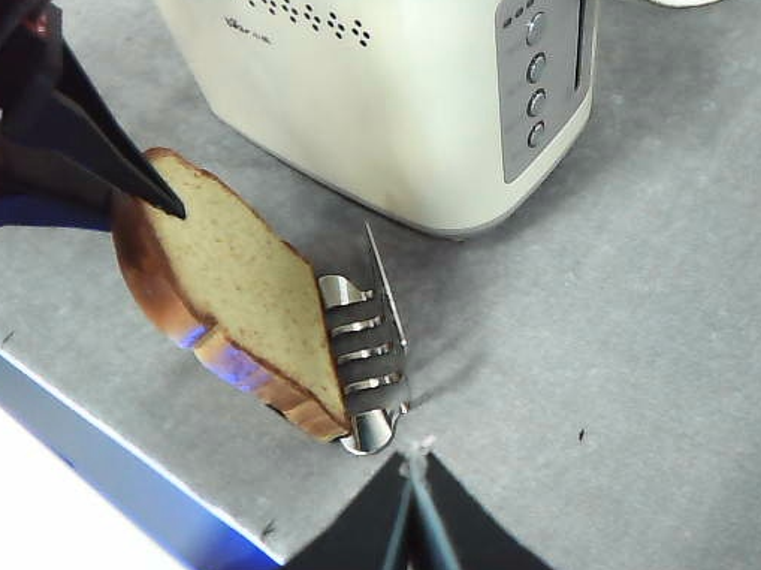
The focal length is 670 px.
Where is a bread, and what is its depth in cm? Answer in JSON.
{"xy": [228, 289], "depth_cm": 27.9}
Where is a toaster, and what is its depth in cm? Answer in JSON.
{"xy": [428, 97], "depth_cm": 29.8}
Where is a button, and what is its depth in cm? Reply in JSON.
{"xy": [534, 30], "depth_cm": 29.9}
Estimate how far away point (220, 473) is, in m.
0.35
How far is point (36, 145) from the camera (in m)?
0.23
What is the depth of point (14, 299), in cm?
43.1
